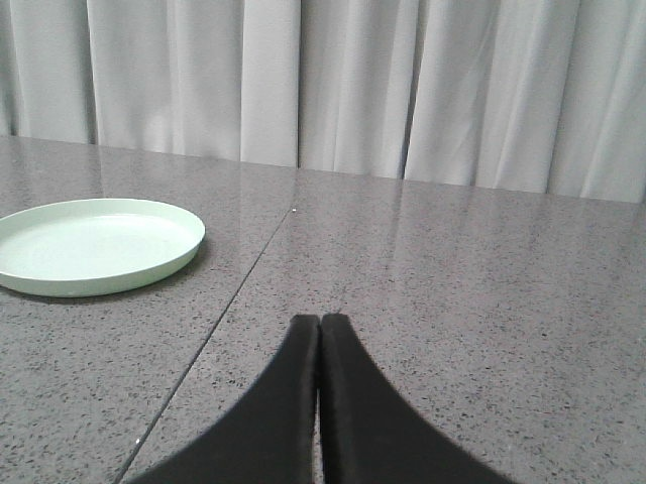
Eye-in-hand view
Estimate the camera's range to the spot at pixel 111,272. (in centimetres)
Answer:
37.6 cm.
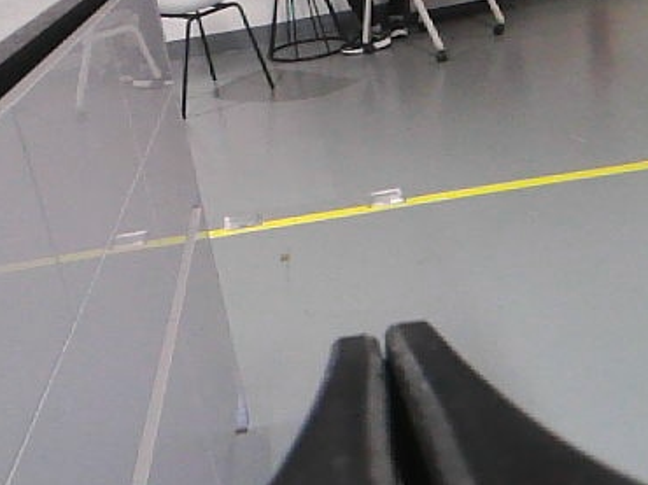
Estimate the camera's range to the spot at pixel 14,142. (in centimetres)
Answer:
62.2 cm.
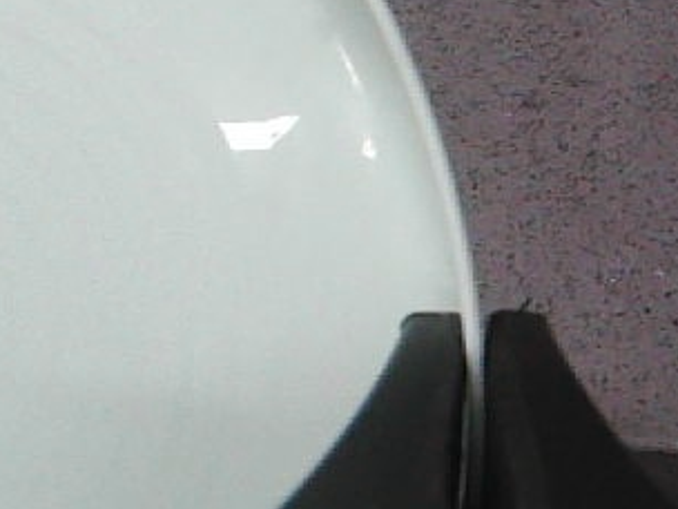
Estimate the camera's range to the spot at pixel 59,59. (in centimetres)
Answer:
15.8 cm.
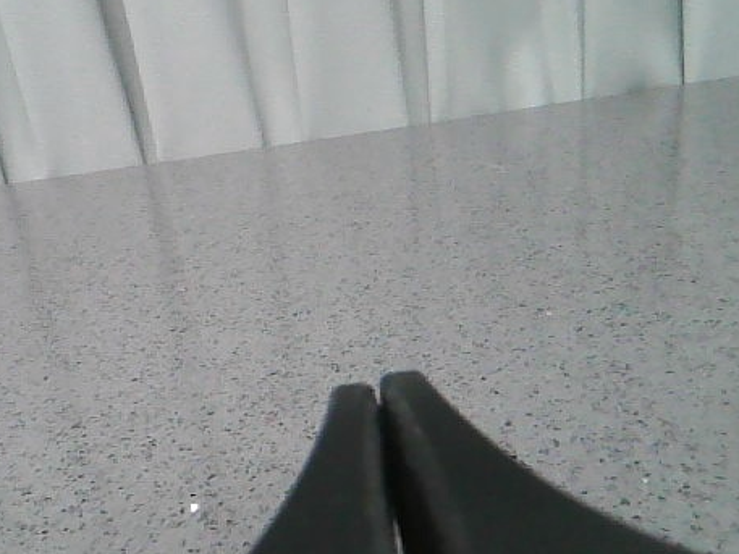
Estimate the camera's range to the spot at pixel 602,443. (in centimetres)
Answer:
31.8 cm.
